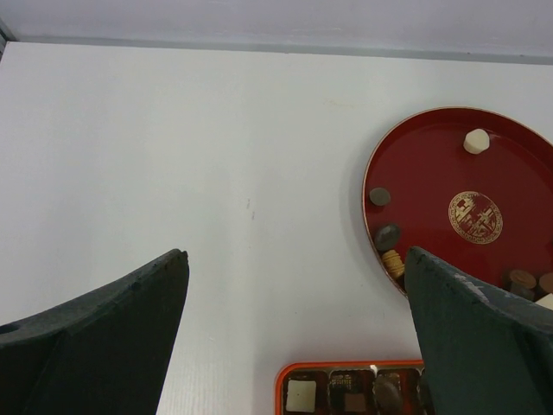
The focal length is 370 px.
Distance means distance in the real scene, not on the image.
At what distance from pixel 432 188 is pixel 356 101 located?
0.520 feet

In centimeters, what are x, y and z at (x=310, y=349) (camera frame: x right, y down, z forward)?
(3.6, 14.8, 38.5)

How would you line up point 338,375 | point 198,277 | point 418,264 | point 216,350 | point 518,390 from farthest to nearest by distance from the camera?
1. point 198,277
2. point 216,350
3. point 338,375
4. point 418,264
5. point 518,390

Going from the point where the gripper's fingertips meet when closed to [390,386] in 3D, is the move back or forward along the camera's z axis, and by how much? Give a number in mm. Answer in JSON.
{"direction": "forward", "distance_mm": 196}

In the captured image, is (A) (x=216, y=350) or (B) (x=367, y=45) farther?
(B) (x=367, y=45)

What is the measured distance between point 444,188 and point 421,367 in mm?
226

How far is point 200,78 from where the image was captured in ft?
1.696

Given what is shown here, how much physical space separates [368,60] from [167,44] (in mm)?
296

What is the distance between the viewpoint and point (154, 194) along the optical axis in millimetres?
447

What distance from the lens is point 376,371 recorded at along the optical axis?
0.344m

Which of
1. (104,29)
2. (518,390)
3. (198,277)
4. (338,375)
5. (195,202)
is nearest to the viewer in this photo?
(518,390)

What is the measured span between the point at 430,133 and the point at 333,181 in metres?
0.154

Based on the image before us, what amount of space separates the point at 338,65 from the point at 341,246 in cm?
27.4

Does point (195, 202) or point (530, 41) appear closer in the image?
point (195, 202)

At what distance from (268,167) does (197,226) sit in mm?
112

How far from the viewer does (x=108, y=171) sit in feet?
1.498

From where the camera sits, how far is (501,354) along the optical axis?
0.075 metres

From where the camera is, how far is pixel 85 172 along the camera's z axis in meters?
0.456

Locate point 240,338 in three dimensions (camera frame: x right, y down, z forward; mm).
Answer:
(-37, 135, 387)

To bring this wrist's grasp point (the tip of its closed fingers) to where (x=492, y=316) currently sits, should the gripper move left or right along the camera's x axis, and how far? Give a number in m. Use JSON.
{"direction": "right", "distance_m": 0.040}

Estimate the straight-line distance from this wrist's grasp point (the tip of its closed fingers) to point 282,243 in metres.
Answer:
0.281

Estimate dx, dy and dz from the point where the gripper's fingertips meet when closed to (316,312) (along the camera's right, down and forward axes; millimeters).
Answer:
(36, 94, 251)

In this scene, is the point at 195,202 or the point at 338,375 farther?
the point at 195,202

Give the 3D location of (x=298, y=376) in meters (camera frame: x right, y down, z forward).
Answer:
(0.021, 0.162, 0.356)

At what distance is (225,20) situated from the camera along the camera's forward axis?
0.531 meters

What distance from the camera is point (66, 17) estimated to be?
1.731 feet

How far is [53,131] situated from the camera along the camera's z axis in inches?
18.73
